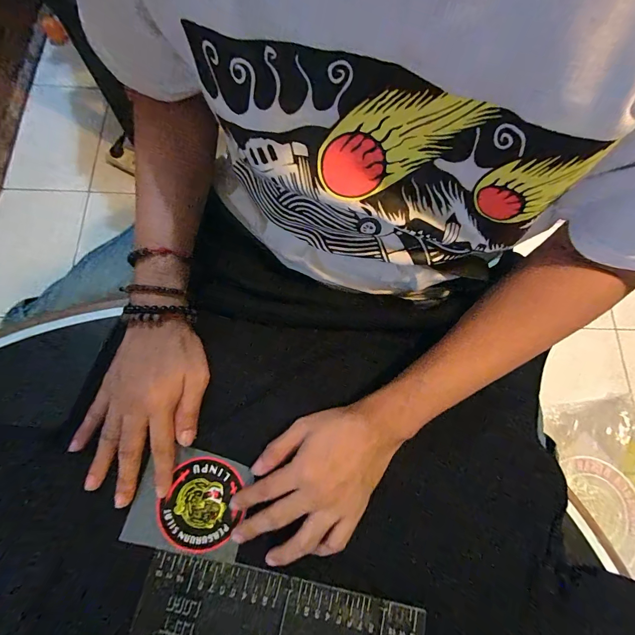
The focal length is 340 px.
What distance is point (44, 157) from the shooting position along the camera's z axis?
118.8 cm

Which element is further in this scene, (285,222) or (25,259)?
(25,259)

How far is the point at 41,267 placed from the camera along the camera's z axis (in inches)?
46.25

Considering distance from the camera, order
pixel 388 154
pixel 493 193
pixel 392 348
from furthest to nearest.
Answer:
pixel 392 348, pixel 388 154, pixel 493 193

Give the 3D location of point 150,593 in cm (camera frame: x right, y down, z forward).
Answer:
(-15.2, 25.2, 30.8)

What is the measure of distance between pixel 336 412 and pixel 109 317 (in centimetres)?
27.6

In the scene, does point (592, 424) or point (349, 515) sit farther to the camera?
point (592, 424)

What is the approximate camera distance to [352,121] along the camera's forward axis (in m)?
0.231

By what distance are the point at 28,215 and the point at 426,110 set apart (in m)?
1.410

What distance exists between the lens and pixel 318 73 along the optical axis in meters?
0.208

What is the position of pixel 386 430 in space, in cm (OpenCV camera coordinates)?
(6.5, 10.6, 31.5)

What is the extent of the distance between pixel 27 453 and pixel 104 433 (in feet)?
0.266

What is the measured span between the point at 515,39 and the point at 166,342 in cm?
33.1

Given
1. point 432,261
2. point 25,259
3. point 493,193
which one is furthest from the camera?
point 25,259

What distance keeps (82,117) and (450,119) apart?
1339 mm

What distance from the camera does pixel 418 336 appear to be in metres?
0.379

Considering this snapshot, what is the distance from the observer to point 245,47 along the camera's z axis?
0.200m

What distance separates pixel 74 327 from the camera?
0.379m

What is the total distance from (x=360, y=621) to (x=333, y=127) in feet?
1.381

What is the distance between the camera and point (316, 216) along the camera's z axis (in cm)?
29.9

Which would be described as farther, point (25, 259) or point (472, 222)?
point (25, 259)

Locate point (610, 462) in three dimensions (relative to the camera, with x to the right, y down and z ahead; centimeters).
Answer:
(80.1, 39.7, 92.3)

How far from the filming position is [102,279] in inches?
15.50
